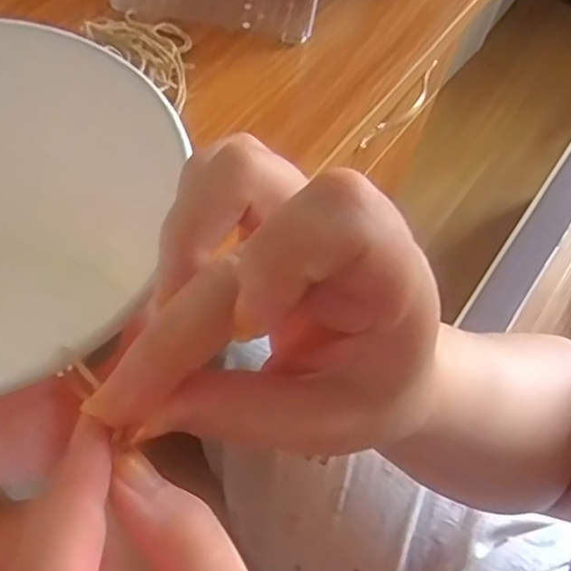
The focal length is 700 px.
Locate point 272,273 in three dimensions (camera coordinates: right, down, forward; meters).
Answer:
(-0.004, -0.002, 0.158)

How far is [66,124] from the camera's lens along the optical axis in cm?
29.4

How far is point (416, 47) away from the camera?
0.514 metres

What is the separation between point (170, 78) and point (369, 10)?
0.178 m

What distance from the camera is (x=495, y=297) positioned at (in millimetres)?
901

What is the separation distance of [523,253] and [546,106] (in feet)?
2.440

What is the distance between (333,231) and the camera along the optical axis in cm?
15.8

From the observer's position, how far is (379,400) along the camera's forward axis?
204mm

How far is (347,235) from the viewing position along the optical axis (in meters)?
0.159

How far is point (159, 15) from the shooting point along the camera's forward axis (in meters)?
0.489

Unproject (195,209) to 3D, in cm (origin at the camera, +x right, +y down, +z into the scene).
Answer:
(-2.5, -2.0, 18.3)

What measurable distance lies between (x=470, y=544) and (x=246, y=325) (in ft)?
1.299

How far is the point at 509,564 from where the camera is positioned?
1.575ft

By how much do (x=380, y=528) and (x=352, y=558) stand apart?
0.102 feet

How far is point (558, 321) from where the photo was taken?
0.813 metres

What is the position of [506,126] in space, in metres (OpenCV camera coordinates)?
(0.454, -0.331, 1.543)
